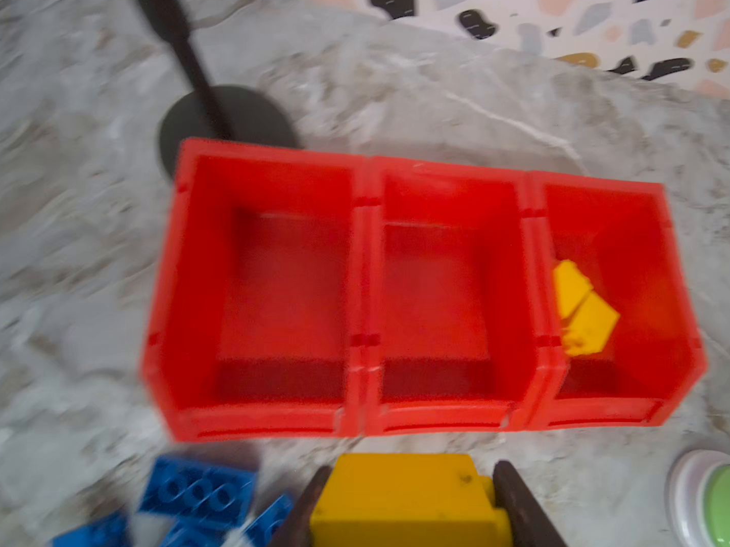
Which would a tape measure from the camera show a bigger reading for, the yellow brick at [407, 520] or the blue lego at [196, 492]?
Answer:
The blue lego
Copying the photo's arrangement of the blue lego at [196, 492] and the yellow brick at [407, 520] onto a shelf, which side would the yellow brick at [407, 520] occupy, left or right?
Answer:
Right
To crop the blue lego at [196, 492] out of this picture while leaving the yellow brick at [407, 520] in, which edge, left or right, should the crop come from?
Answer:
Left
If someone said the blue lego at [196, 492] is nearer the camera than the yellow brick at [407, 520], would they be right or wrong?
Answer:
Wrong
